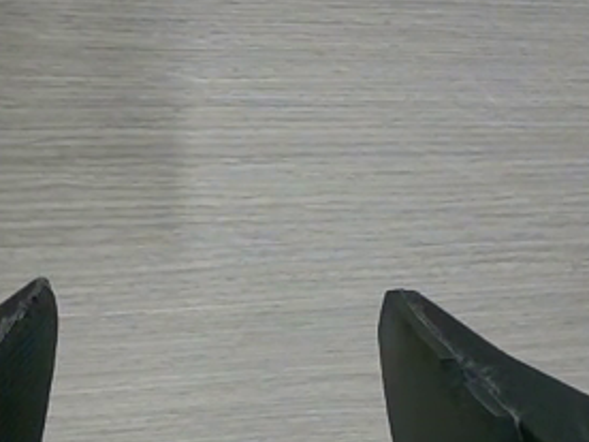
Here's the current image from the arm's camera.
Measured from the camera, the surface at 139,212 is 30.1 centimetres away.
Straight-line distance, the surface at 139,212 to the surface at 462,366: 21.0 centimetres.
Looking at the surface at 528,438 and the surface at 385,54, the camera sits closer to the surface at 528,438.
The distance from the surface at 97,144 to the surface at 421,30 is 12.8 centimetres.
